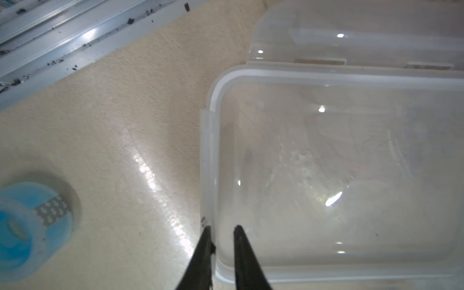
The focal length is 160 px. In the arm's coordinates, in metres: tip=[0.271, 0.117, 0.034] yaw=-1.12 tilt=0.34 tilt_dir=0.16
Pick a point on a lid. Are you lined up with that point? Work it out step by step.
Lid: pixel (332, 154)
Going straight down, the gripper lands at: (222, 215)
Gap right in the image ~ 0.076 m
Gap up in the image ~ 0.039 m
Image right, in the arm's axes = (cos(yaw), sin(yaw)) = (cos(-1.12), sin(-1.12)) = (0.436, -0.900)
Image up, in the arm's axes = (-sin(yaw), cos(yaw)) = (0.900, 0.436)
Move = gap right * image right + gap up * image up = 0.076 * (0.436, -0.900) + 0.039 * (0.900, 0.436) = (0.068, -0.051) m
New position = tip + move = (0.271, 0.117) + (0.068, -0.051) = (0.339, 0.066) m
Length of the move = sqrt(0.068**2 + (-0.051)**2) = 0.085 m
Lined up (within 0.02 m)? 0.085 >= 0.02, so no
